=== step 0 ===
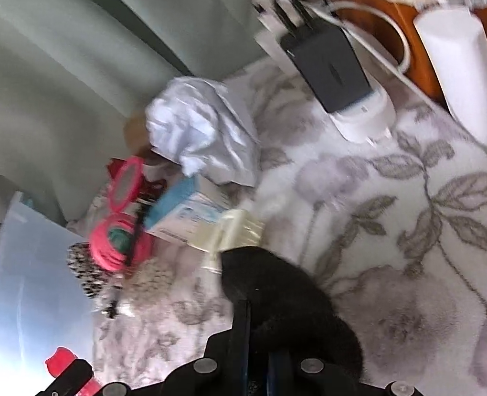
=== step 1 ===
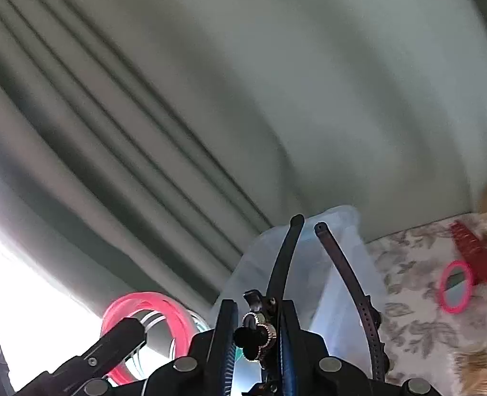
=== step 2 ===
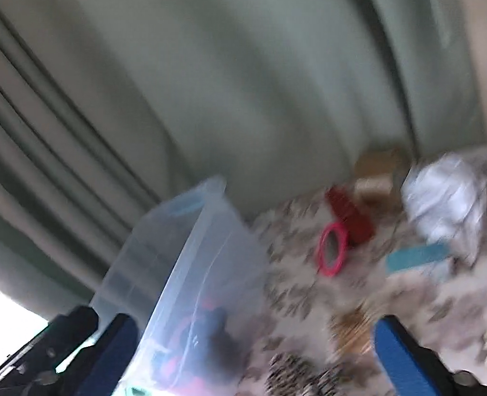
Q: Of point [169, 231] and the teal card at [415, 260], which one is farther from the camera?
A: point [169, 231]
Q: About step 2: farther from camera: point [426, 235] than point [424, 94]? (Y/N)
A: N.
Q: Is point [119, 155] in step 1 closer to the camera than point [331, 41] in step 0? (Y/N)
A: N.
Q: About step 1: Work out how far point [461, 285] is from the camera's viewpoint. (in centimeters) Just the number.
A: 31.3
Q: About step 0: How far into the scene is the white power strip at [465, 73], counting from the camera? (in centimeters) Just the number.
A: 12.8
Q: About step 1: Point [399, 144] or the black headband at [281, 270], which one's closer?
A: black headband at [281, 270]
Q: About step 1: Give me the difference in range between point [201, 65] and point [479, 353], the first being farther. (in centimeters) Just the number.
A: 21.6
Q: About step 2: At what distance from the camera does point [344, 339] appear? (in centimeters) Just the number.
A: 26.4
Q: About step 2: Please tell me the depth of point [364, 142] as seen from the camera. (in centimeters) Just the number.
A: 40.3
